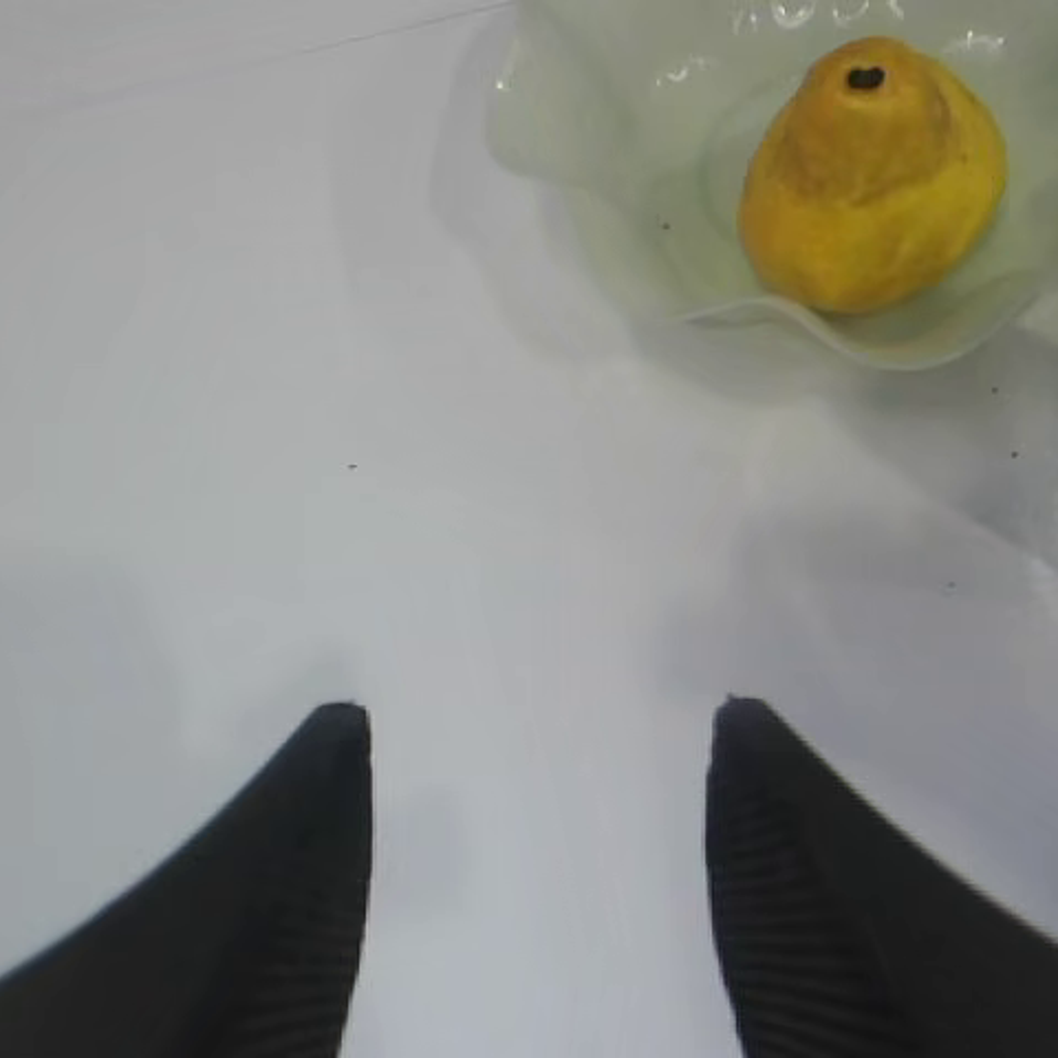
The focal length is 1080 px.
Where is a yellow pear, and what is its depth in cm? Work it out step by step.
Position in the image: (876, 181)
Opposite edges: (775, 118), (964, 255)
Span in pixels = sqrt((964 - 775)^2 + (255 - 118)^2) = 233 px
Real span: about 6.6 cm
Distance = focal length * real span / span in pixels = 1080 * 6.6 / 233 = 30.6 cm
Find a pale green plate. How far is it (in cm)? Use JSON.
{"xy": [635, 104], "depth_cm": 37.6}
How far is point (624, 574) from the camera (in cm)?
31.4
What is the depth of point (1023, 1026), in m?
0.06
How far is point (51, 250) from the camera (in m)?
0.41
